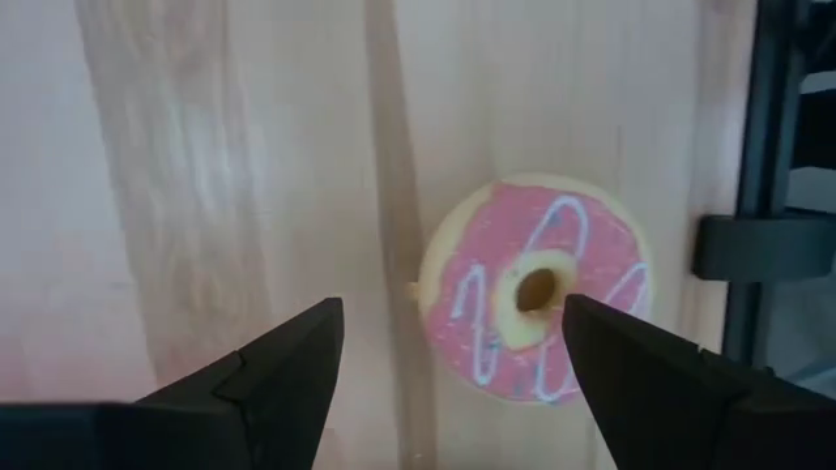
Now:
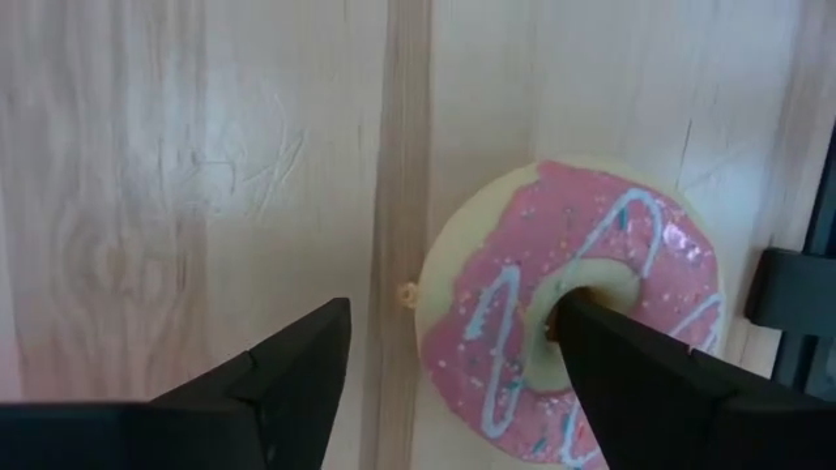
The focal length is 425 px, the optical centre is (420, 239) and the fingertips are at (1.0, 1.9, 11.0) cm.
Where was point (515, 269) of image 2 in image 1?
[480, 266]
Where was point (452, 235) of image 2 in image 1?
[436, 247]
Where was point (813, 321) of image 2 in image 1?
[753, 271]
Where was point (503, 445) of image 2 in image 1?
[491, 389]
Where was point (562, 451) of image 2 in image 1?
[536, 390]
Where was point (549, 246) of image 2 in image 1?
[503, 246]
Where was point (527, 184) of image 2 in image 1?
[483, 204]
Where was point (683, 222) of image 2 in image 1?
[605, 214]
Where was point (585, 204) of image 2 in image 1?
[526, 213]
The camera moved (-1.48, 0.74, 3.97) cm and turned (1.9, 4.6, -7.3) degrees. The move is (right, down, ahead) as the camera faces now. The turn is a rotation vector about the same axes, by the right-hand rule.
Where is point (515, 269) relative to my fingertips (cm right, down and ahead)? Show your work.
Match in image 1: (480, 266)
Lens distortion: small
Without the rotation = (480, 266) rotated by (-1.9, -4.6, 7.3) degrees = (441, 285)
Parallax in x = 441 - 515 = -74 px
Pixels from centre = 441 - 420 = 21 px
Depth = (focal length × move right - pixels from centre × move ahead) / parallax = (425 × (-1.48) - 21 × 3.97) / (-74) = (-629 - 83.37) / (-74) = -712.37 / (-74) = 9.6 cm
Right of the camera = (x - centre x) × depth / focal length = (515 - 420) × 9.6 / 425 = 2.1 cm
Down from the camera = (y - centre y) × depth / focal length = (269 - 239) × 9.6 / 425 = 0.7 cm
From the fingertips = (right, down, depth) - fingertips = (2.1, 0.7, 9.6) - (1.0, 1.9, 11.0) = (1.1, -1.2, -1.4) cm
Between the fingers? maybe
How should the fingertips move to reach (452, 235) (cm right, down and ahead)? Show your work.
Match in image 1: (436, 247)
Lens distortion: small
Without the rotation = (436, 247) rotated by (-1.9, -4.6, 7.3) degrees = (400, 261)
Parallax in x = 400 - 452 = -52 px
Pixels from centre = 400 - 420 = -20 px
Depth = (focal length × move right - pixels from centre × move ahead) / parallax = (425 × (-1.48) - (-20) × 3.97) / (-52) = (-629 - (-79.4)) / (-52) = -549.6 / (-52) = 10.6 cm
Right of the camera = (x - centre x) × depth / focal length = (452 - 420) × 10.6 / 425 = 0.8 cm
Down from the camera = (y - centre y) × depth / focal length = (235 - 239) × 10.6 / 425 = -0.1 cm
From the fingertips = (right, down, depth) - fingertips = (0.8, -0.1, 10.6) - (1.0, 1.9, 11.0) = (-0.2, -2.0, -0.4) cm
Between the fingers? no
